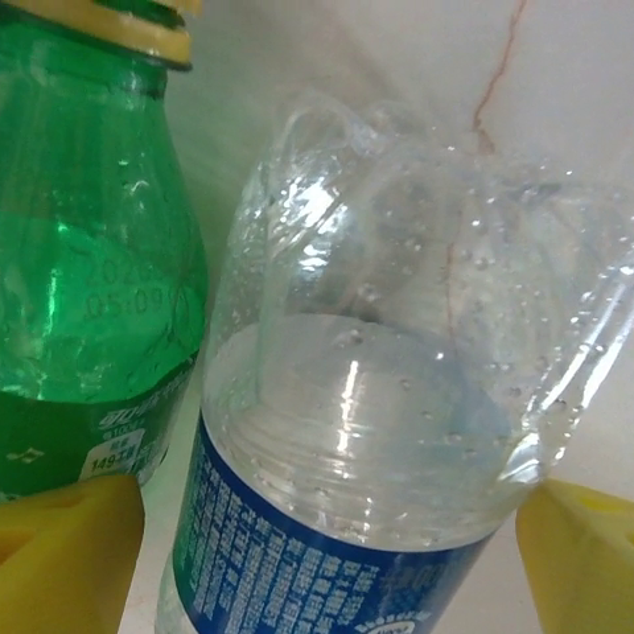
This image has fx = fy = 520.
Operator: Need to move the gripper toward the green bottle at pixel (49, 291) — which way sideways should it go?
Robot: left
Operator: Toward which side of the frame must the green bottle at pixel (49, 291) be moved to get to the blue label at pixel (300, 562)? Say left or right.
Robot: right
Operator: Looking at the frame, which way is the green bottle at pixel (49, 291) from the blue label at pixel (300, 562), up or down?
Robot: up
